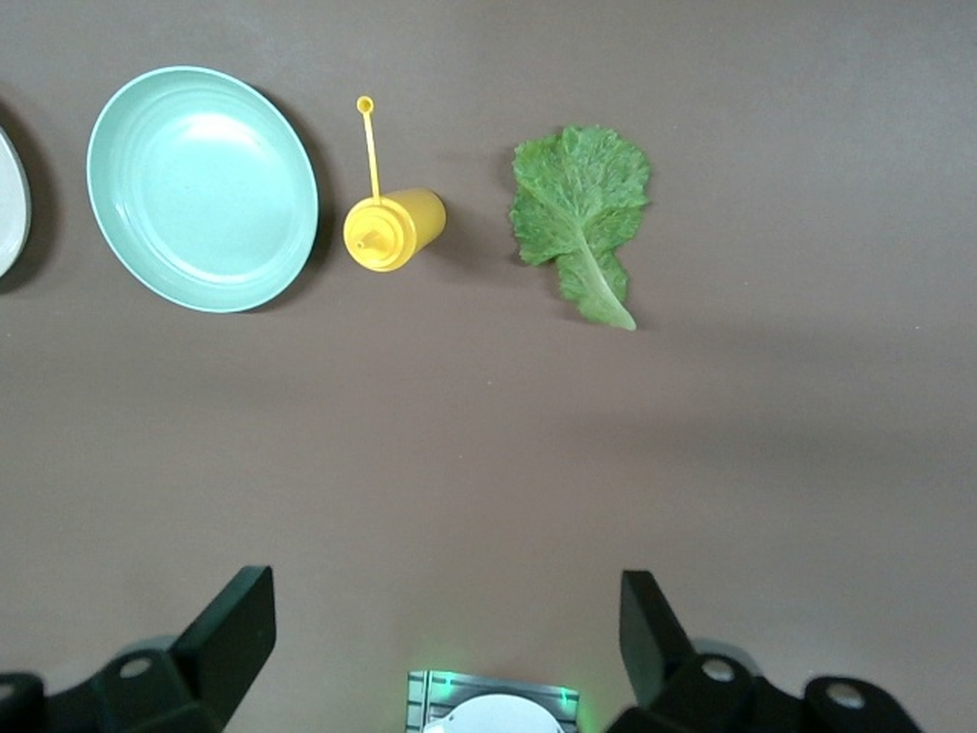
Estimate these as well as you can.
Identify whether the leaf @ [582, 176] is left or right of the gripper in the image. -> Should be right.
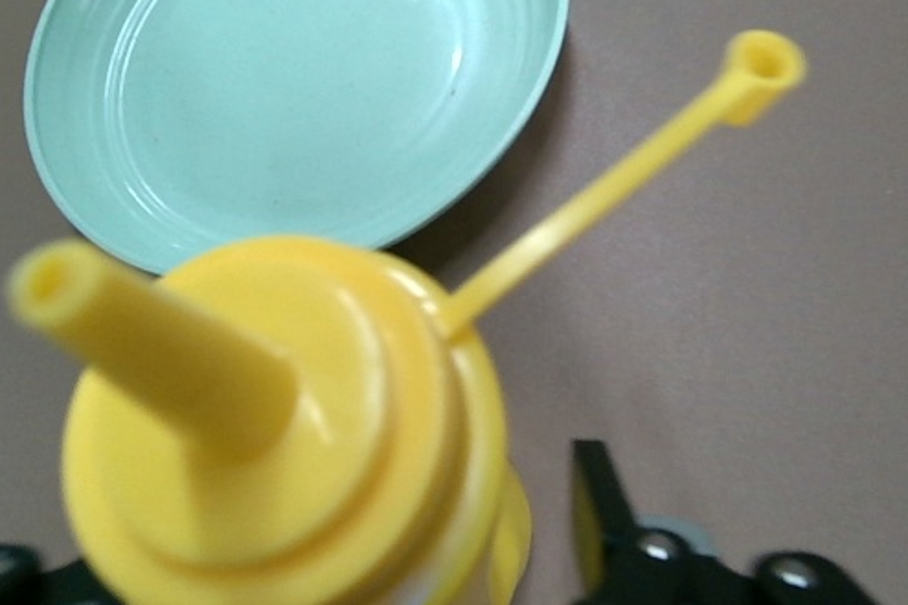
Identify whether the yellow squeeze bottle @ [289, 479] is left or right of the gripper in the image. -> Should be left.
